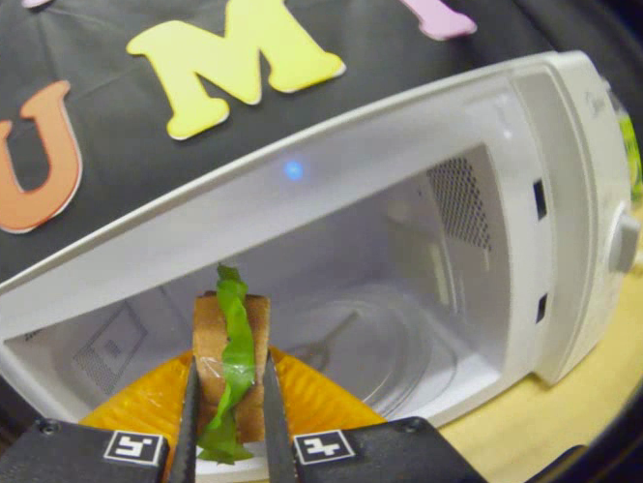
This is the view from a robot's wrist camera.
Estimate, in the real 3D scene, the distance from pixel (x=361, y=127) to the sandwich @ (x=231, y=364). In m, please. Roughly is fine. 0.11 m or so.
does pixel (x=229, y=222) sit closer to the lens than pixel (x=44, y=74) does Yes
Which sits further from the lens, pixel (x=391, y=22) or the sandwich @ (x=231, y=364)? Looks like pixel (x=391, y=22).
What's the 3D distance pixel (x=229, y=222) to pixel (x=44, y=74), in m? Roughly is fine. Somewhere around 0.66 m.
